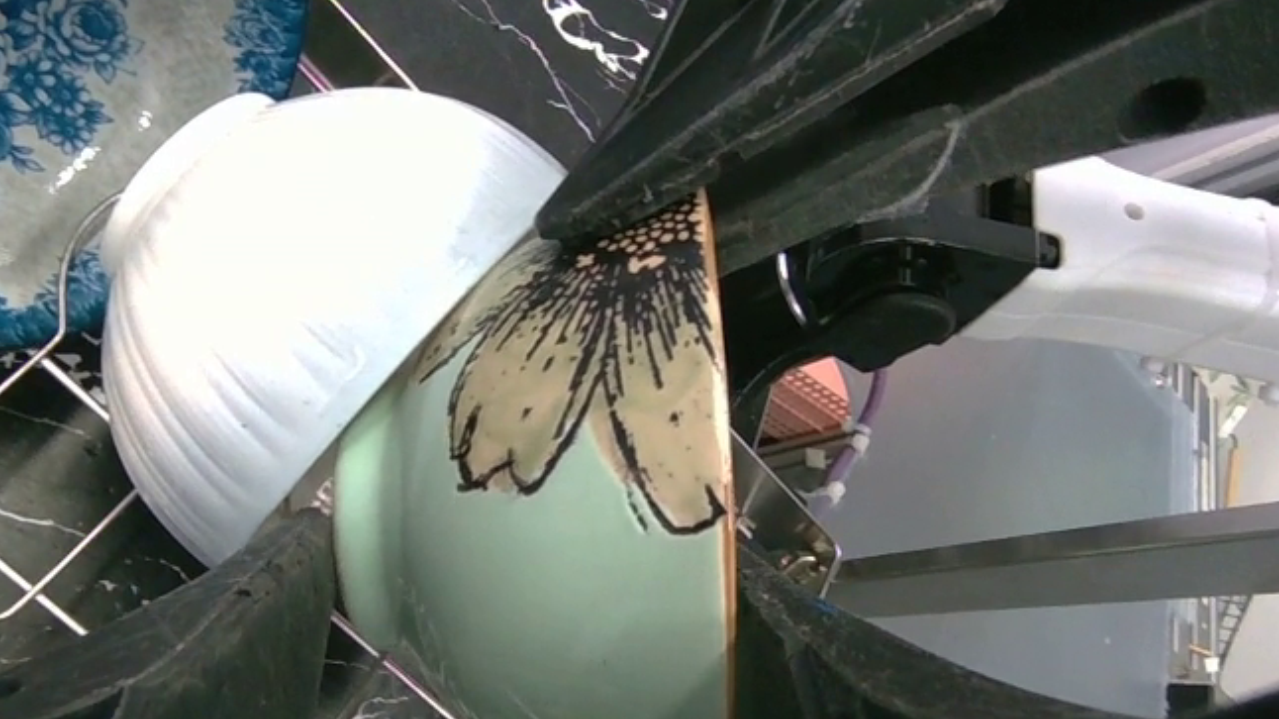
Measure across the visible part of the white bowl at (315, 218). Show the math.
Real size ≈ 9.1 cm
Edge pixels: (115, 443), (428, 96)
Size in the image = √((428 - 115)² + (443 - 96)²) = 467 px
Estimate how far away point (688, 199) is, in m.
0.12
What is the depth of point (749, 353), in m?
0.37
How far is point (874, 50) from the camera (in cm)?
11.0
